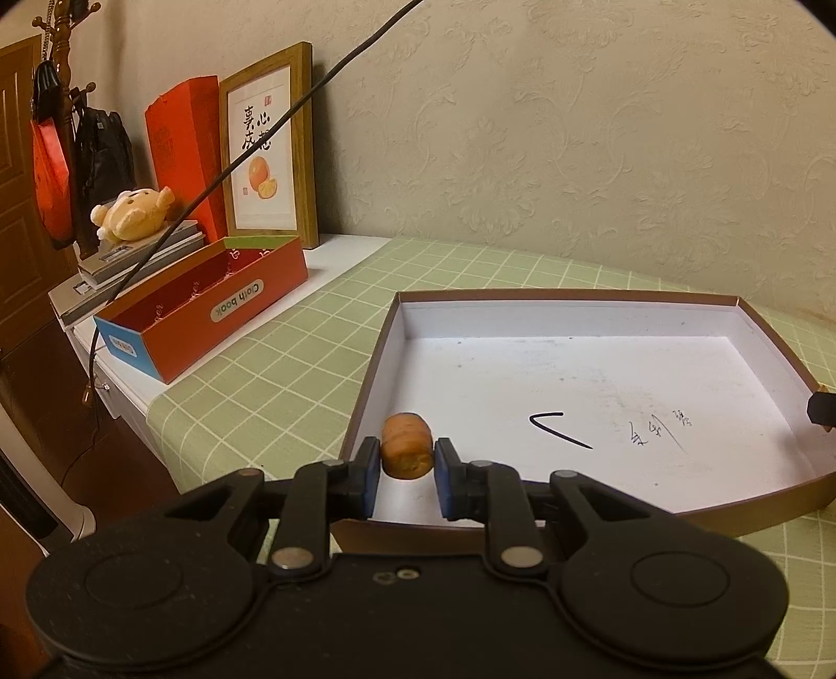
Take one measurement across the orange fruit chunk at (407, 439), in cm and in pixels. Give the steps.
Real size ≈ 2.8 cm
Endpoints: (407, 412), (407, 480)
Apparent size = 480 − 412 = 68 px
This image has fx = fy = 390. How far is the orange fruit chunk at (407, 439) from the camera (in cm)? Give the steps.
Distance = focal length × real size ÷ apparent size = 390 × 2.8 ÷ 68 = 16.1 cm
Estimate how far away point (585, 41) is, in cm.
30.6
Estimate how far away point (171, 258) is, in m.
0.65
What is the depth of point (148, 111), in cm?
60.7
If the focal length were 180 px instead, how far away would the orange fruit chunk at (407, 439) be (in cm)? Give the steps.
Distance = focal length × real size ÷ apparent size = 180 × 2.8 ÷ 68 = 7.4 cm
